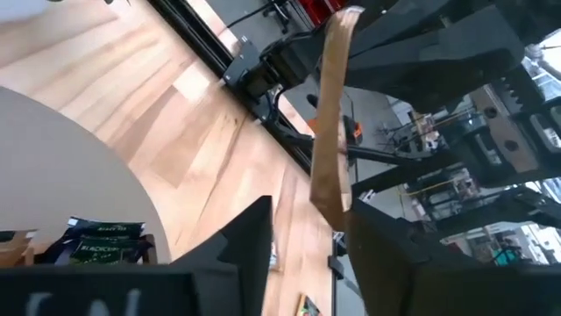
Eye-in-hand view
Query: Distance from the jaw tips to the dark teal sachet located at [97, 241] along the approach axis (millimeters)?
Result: The dark teal sachet located at [97, 241] is 79 millimeters ahead.
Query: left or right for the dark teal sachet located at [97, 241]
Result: From what I can see, left.
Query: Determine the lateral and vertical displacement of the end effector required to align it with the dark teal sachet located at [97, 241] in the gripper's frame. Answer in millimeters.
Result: The alignment correction needed for the dark teal sachet located at [97, 241] in the end effector's frame is 148 millimeters to the left and 73 millimeters down.
